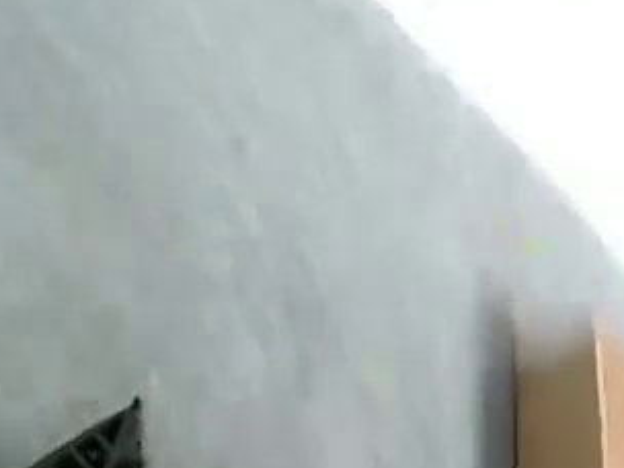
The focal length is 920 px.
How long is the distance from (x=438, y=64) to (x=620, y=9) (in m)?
0.102

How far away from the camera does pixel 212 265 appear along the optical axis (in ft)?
0.981

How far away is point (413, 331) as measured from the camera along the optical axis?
371mm

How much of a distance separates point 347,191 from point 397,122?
72 millimetres

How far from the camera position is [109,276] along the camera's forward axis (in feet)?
0.866

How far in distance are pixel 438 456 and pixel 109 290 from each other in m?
0.149

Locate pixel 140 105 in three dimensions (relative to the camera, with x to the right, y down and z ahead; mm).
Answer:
(-57, -43, 309)

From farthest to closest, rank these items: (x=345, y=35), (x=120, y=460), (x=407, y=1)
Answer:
1. (x=407, y=1)
2. (x=345, y=35)
3. (x=120, y=460)

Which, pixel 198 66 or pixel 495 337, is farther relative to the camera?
pixel 495 337

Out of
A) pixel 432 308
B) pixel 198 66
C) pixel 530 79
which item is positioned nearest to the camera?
pixel 198 66

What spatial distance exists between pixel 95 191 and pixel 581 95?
0.365 meters

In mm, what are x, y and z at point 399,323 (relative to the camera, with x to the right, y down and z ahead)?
(34, 35, 366)

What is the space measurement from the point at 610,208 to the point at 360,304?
0.298 meters

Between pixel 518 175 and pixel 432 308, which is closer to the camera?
pixel 432 308

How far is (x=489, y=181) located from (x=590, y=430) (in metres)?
0.152

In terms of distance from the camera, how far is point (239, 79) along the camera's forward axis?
1.178 ft

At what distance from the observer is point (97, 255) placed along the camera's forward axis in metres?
0.264

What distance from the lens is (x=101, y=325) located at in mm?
253

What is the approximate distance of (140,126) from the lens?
304 mm

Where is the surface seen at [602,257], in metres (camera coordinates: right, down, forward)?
(0.162, 0.014, 0.550)

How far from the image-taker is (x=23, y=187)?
255 millimetres

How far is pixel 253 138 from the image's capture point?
34.9cm

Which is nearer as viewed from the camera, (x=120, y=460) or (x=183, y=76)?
(x=120, y=460)
